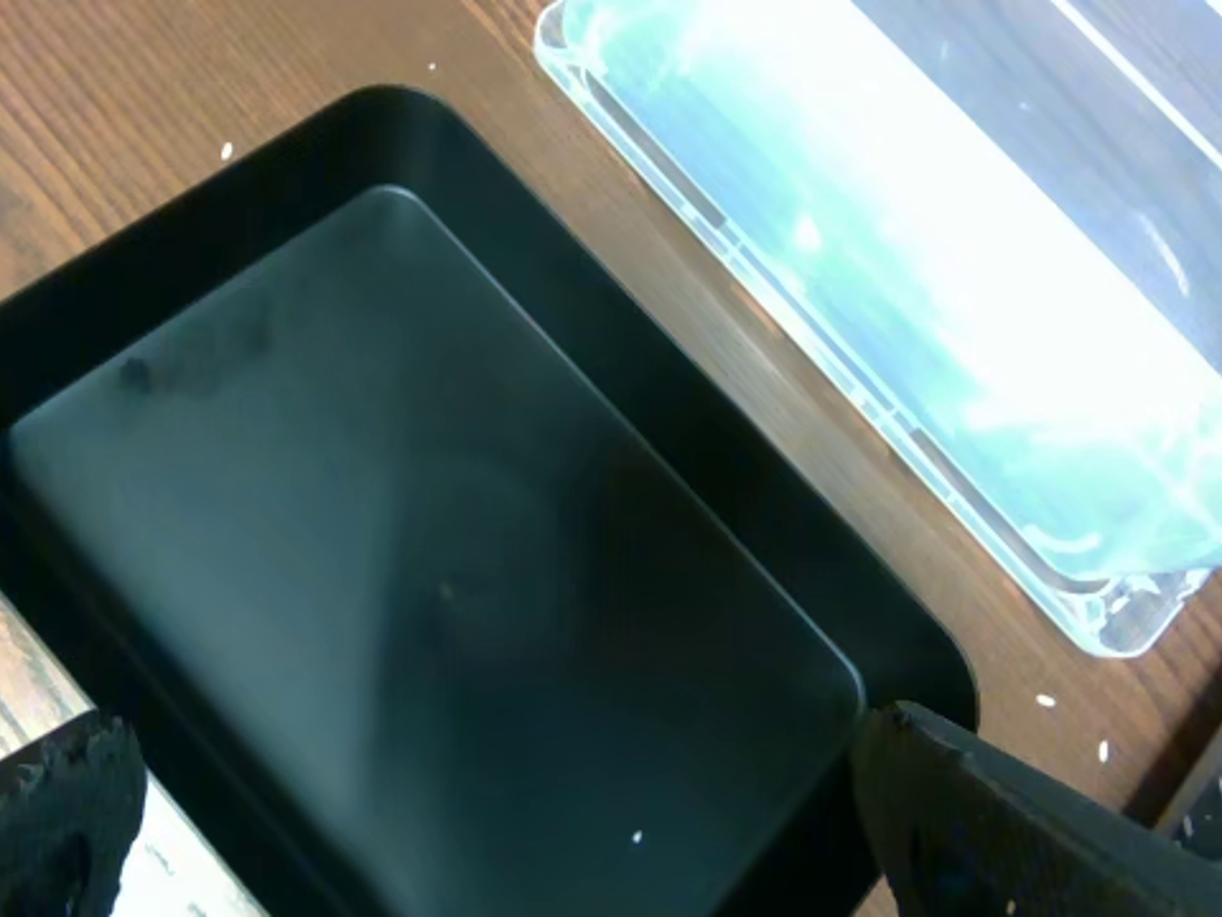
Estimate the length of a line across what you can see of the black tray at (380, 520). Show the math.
Actual span ≈ 19.1 cm
Edges: (187, 810), (687, 360)
Span in pixels = √((687 − 187)² + (810 − 360)²) = 673 px
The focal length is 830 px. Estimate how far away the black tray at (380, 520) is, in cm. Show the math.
Depth = focal length × actual span / span in pixels = 830 × 19.1 / 673 = 23.6 cm
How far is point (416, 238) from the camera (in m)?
0.288
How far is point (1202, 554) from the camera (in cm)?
24.5
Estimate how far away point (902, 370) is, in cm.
30.4
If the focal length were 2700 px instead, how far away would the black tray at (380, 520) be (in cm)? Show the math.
Depth = focal length × actual span / span in pixels = 2700 × 19.1 / 673 = 76.6 cm
